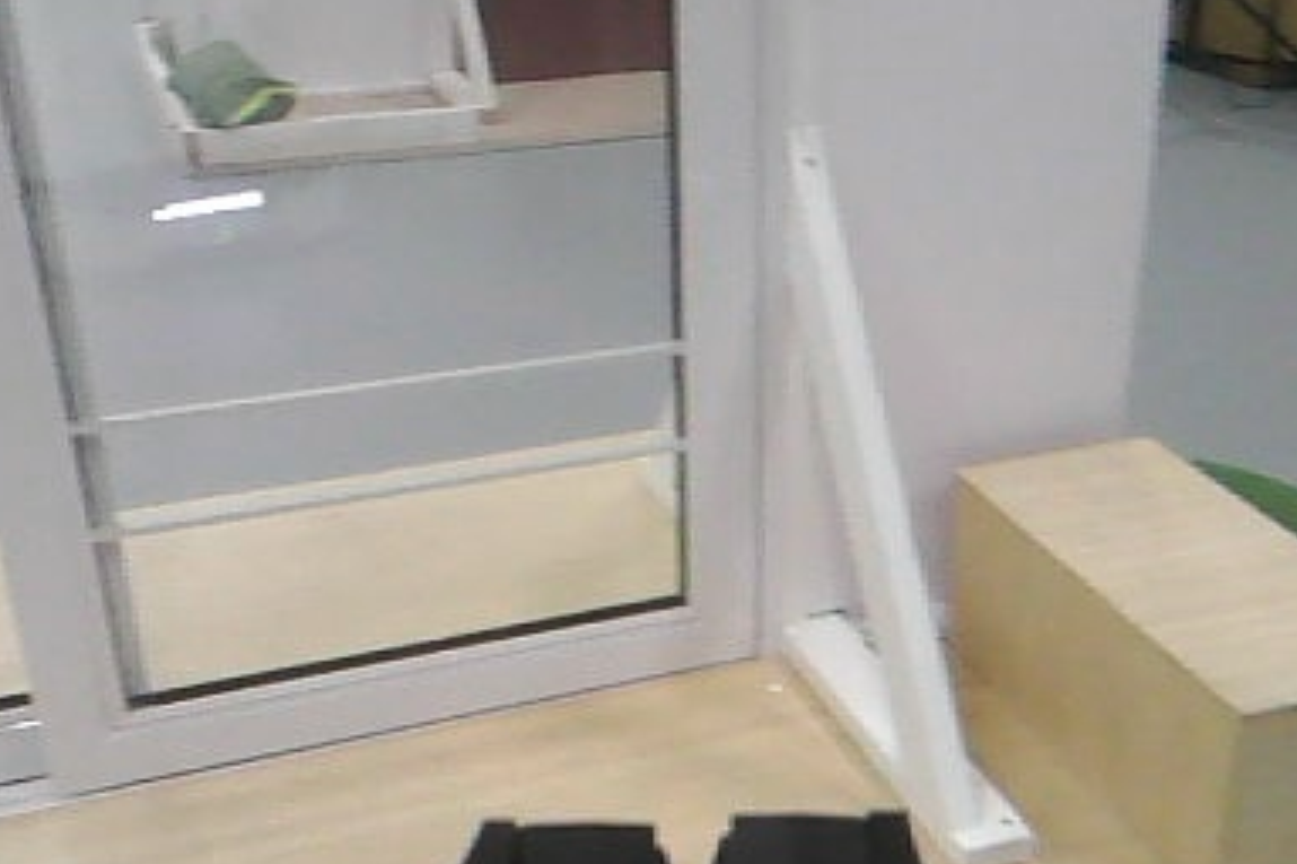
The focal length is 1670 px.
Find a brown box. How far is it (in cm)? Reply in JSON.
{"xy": [1258, 709], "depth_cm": 133.8}
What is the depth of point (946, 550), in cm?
179.6
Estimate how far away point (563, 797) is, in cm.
154.0
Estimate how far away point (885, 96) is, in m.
1.571
